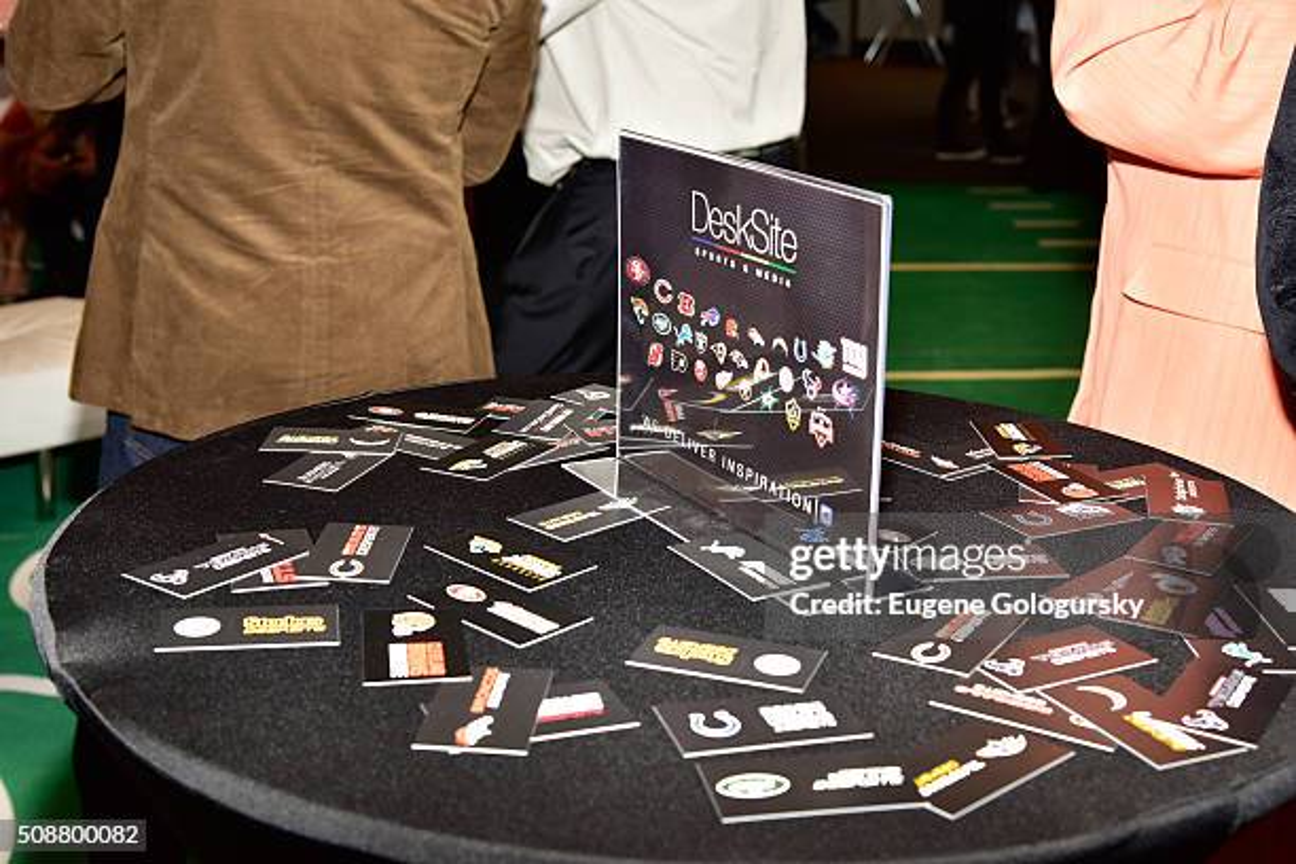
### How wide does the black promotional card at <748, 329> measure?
roughly 0.22 m

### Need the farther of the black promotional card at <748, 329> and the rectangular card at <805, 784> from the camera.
the black promotional card

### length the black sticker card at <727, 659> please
roughly 0.10 m

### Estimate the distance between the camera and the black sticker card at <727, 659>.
roughly 1.45 m

